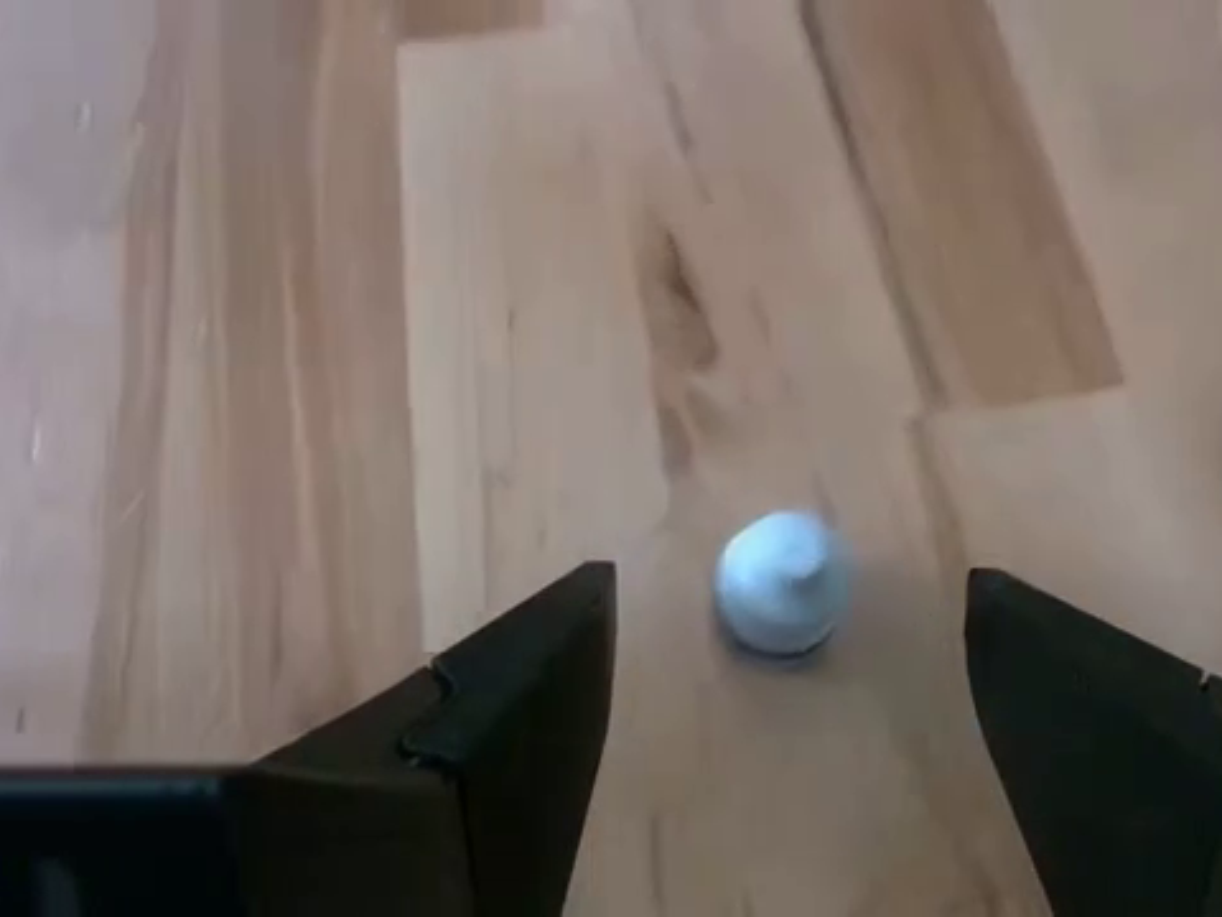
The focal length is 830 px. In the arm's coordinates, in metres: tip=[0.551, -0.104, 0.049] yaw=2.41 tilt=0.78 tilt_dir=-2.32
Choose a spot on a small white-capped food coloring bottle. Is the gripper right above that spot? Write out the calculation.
Small white-capped food coloring bottle: pixel (780, 584)
Where the gripper would land: (808, 609)
Gap right in the picture ~ -0.003 m
Gap up in the picture ~ 0.001 m
Picture right, in the arm's axes = (cos(yaw), sin(yaw)) = (cos(2.41), sin(2.41)) = (-0.744, 0.668)
Picture up, in the arm's axes = (-sin(yaw), cos(yaw)) = (-0.668, -0.744)
Move = gap right * picture right + gap up * picture up = -0.003 * (-0.744, 0.668) + 0.001 * (-0.668, -0.744) = (0.002, -0.003) m
New position = tip + move = (0.551, -0.104) + (0.002, -0.003) = (0.553, -0.107) m
Distance to move = sqrt(0.002**2 + (-0.003)**2) = 0.004 m
Lined up (within 0.02 m)? 0.004 < 0.02, so yes
